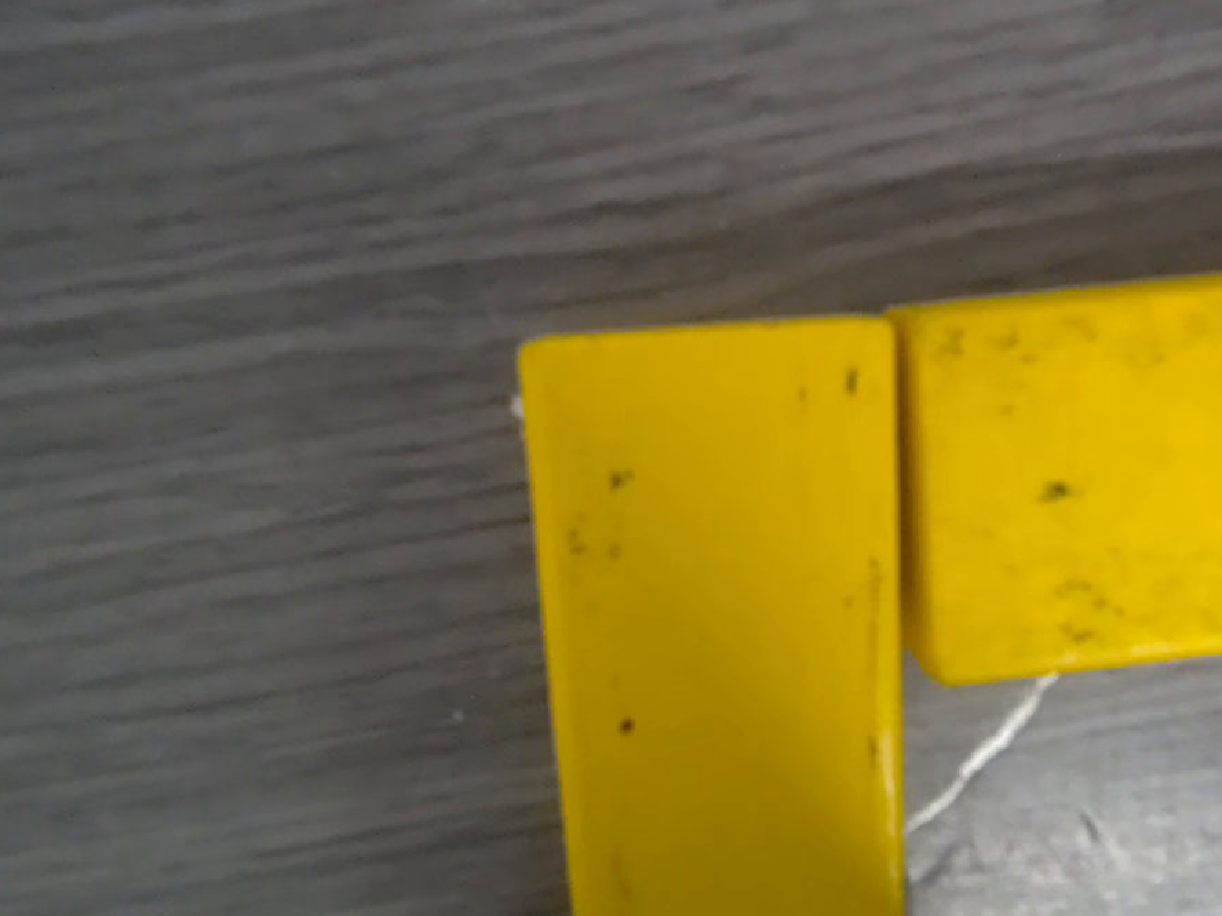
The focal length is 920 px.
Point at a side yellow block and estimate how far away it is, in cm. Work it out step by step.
Position in the image: (722, 631)
Edges: (566, 841), (900, 820)
Apparent size = √((900 - 566)² + (841 - 820)²) = 335 px
Physical size ≈ 2.6 cm
Depth = focal length × physical size / apparent size = 920 × 2.6 / 335 = 7.1 cm
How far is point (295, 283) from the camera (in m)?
0.080
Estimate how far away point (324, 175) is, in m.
0.078
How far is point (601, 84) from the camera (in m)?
0.078
